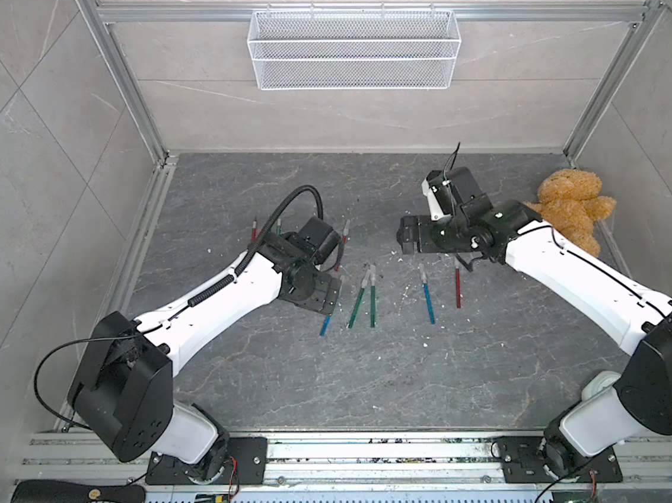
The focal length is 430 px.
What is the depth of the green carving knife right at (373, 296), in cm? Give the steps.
Endpoints: (373, 265), (373, 327)
True size ≈ 13.8 cm
Size in pixels = 327 − 265 = 62 px
Depth = focal length × true size / size in pixels = 430 × 13.8 / 62 = 95.7 cm
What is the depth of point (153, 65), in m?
1.055
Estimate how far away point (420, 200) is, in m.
1.127
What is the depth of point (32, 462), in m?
0.760
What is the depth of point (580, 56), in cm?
104.7
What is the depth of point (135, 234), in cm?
112.0
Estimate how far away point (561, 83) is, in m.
1.105
